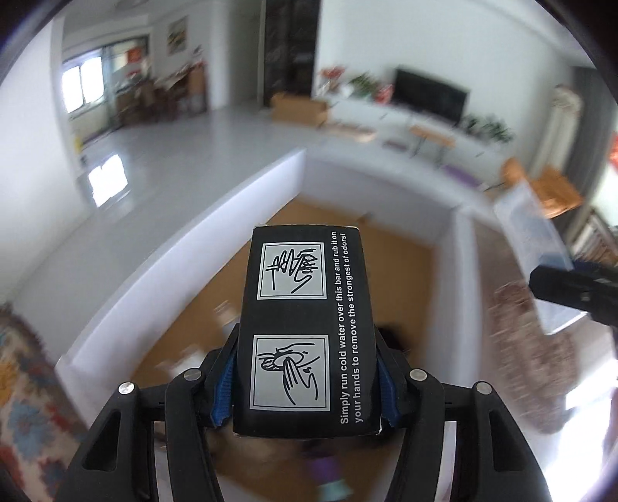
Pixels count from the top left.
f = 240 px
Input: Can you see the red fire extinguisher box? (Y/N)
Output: N
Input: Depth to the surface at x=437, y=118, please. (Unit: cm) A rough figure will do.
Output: 200cm
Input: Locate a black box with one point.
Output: x=307, y=328
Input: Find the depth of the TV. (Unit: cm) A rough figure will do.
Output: 188cm
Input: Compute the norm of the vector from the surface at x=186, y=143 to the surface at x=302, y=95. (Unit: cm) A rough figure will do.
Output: 149cm
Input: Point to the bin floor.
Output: x=207, y=293
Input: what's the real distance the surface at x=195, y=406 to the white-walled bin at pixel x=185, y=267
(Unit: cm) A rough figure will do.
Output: 23cm
